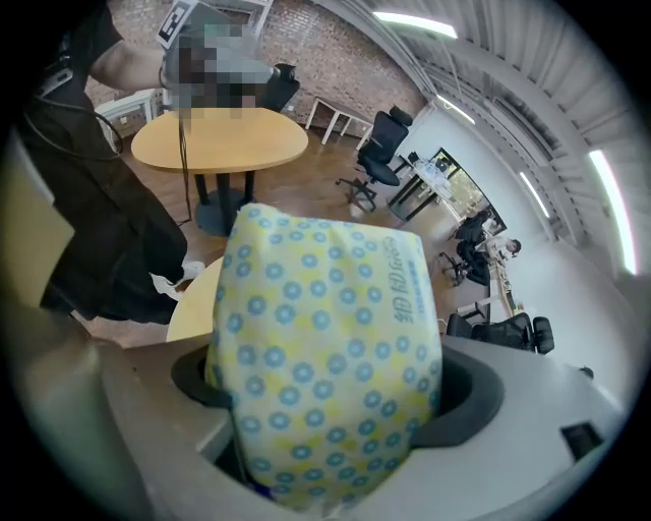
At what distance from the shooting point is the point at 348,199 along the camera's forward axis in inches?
71.50

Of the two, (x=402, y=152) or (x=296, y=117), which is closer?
(x=296, y=117)

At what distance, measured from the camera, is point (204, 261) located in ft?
2.861

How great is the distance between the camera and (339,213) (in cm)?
162.5

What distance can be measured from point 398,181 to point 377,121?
0.699 meters

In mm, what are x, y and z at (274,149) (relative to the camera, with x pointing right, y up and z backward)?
(-225, 457, -555)

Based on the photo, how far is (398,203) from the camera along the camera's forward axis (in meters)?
2.379

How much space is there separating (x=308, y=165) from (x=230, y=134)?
5.109 feet

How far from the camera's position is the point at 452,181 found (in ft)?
11.406

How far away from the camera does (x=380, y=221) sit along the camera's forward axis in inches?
74.31

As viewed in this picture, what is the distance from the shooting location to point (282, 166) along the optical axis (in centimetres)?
166.0

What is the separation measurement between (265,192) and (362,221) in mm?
1083

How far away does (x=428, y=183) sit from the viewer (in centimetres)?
154.3

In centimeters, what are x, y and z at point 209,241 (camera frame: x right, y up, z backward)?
(-84.2, 10.8, -93.6)

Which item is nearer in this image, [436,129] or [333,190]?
[333,190]

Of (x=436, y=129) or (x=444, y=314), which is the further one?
(x=436, y=129)

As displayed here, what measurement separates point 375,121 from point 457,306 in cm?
263.1
